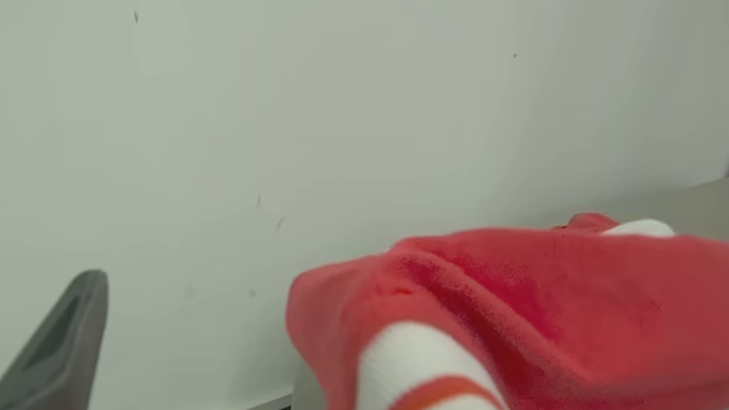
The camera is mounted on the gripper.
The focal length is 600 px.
Question: Could you estimate how far the point at column 71, row 202 is from the camera?
Answer: 0.539 m

Question: Depth of the point at column 66, row 7 from the viewer?
Answer: 0.485 m

Question: At what distance from the camera does the point at column 677, row 181 appear?
Answer: 1.470 m

Question: Depth ordering question: the point at column 621, row 155 in front of the point at column 379, row 88 relative to the camera? Yes or no?
Answer: no

Question: I want to know how far the point at column 621, row 155 is from the point at column 71, row 202.
Answer: 1.038 m

Question: What's the distance to the point at column 285, row 1 from the camera position?
Answer: 0.637 m

Question: The point at column 217, row 71 — depth?
Answer: 0.608 m

